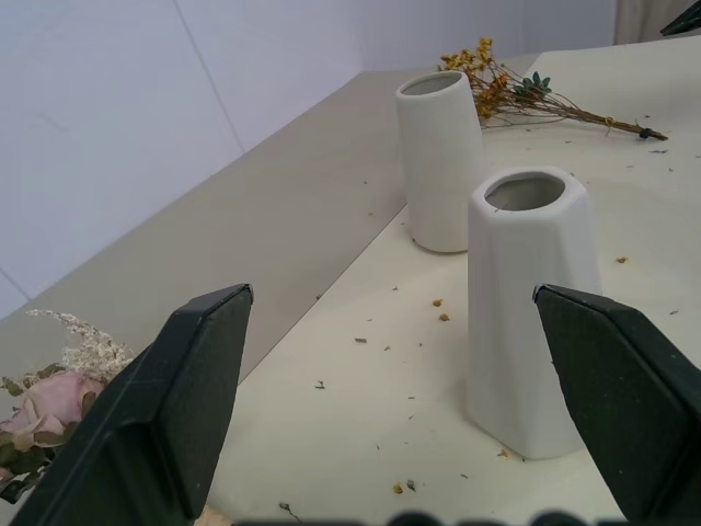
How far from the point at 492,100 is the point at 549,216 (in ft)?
1.467

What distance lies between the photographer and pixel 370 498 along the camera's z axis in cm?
23.1

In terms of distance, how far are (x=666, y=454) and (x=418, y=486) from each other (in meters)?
0.188

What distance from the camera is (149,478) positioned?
6.3 centimetres

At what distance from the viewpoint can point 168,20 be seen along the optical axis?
616 mm

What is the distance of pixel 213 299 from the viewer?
90mm

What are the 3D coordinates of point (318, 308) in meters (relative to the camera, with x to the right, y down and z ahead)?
(-0.028, 0.036, 0.373)

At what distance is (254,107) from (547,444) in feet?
2.329

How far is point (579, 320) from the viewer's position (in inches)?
3.36

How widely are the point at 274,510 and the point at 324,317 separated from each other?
15.5 centimetres

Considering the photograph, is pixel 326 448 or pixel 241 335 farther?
pixel 326 448

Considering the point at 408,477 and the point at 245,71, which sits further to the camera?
the point at 245,71

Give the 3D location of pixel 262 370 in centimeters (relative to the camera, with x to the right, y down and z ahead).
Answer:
(-6.8, 8.0, 33.3)

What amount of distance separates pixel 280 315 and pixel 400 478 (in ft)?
0.610

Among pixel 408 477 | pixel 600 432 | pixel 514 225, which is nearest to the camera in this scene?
pixel 600 432

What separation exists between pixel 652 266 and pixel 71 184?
642mm

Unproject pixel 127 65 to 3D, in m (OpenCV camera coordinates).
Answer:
(-0.307, -0.279, 0.584)

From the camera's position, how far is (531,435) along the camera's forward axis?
0.217 meters

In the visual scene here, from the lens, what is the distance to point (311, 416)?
0.284 metres

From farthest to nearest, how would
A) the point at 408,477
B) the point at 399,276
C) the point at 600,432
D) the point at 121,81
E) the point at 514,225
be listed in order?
the point at 121,81 → the point at 399,276 → the point at 408,477 → the point at 514,225 → the point at 600,432

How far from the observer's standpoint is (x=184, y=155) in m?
0.671

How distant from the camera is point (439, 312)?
1.065 feet

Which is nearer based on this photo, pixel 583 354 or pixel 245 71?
pixel 583 354
